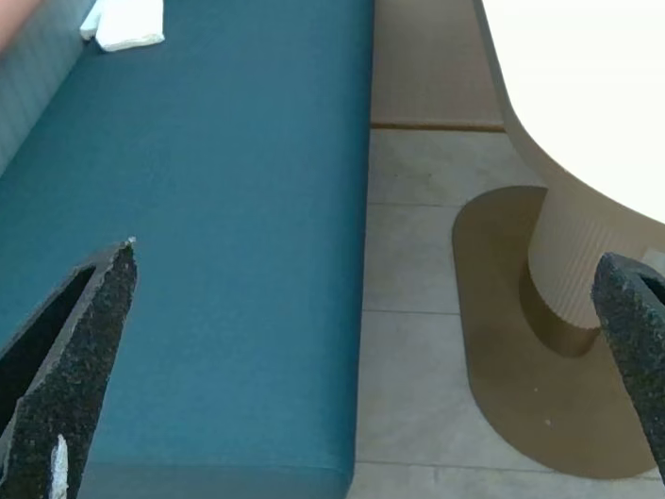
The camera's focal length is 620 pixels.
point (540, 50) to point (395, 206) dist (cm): 95
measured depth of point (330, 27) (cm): 108
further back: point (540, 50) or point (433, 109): point (433, 109)
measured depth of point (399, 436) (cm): 103
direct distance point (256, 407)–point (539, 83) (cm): 36
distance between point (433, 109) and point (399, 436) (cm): 94
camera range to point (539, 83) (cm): 45
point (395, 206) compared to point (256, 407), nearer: point (256, 407)
